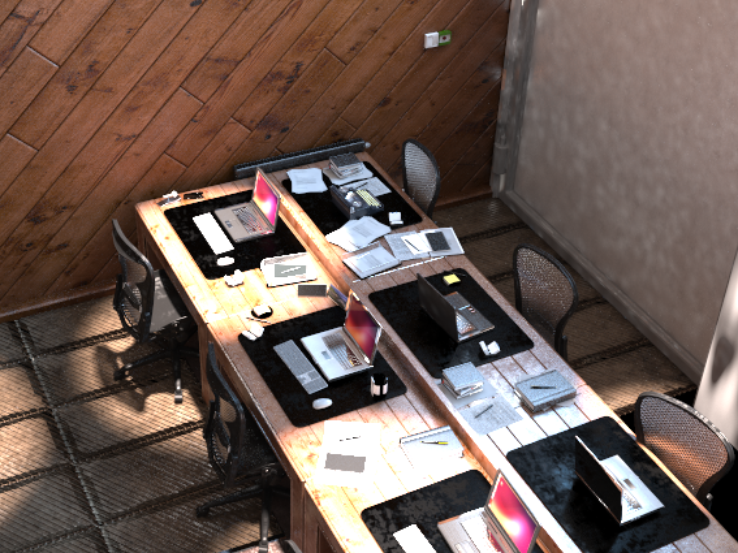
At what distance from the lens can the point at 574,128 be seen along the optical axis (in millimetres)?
8216

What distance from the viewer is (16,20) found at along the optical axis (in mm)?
6756

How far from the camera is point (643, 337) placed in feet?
26.2

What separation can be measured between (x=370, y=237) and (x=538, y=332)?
4.07ft

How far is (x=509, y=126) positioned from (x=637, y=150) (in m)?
1.47

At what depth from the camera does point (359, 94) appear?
8.21 metres

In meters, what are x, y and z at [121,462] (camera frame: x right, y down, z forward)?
(-1.46, 1.10, 6.87)

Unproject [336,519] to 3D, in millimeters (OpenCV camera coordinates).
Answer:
(-157, 1176, 5610)

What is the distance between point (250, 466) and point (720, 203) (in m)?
3.25

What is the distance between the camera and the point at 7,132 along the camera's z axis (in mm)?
7166

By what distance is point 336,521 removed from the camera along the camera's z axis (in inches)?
221

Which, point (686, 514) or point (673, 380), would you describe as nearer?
point (686, 514)

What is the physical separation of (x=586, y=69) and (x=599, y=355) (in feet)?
6.46

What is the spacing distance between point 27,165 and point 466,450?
338 cm

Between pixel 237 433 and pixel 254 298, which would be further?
pixel 254 298

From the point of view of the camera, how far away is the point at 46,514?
6.53 metres

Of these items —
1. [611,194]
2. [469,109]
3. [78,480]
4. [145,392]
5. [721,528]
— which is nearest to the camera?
[721,528]

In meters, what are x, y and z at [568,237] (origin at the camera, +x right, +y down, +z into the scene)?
(1.50, -0.29, 8.65)

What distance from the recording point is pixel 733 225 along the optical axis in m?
6.97

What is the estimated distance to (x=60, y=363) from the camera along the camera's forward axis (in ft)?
24.7

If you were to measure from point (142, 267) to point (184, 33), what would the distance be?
62.4 inches

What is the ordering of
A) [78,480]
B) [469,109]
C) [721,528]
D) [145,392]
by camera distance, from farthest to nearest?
[469,109] > [145,392] > [78,480] > [721,528]

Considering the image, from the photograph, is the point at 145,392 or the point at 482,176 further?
the point at 482,176
